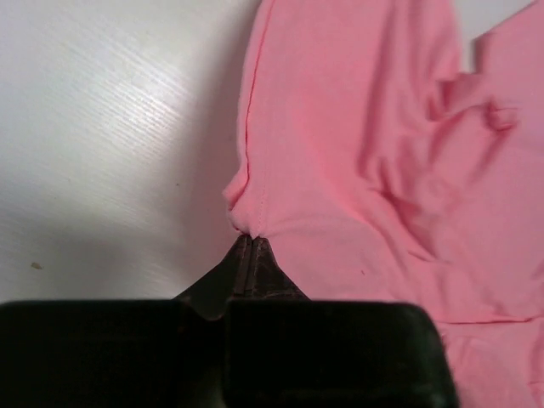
I'm wondering how far the surface at 445,17 is from the surface at 285,36. Report lengths in inches. Just the number.

6.8

Between the surface at 142,237 and the surface at 431,373, which is at greater depth?

surface at 142,237

Please identify which of the surface at 285,36 and the surface at 377,273 is nearest the camera.

surface at 285,36

Please report the distance between the lens and the surface at 445,17. Report lengths in inches. Just the number.

12.2

At what distance from the camera does the surface at 382,255 appear (inches)? Just the number.

12.3

Find the depth of the surface at 158,45. Report lengths in inches. Just the number.

8.5

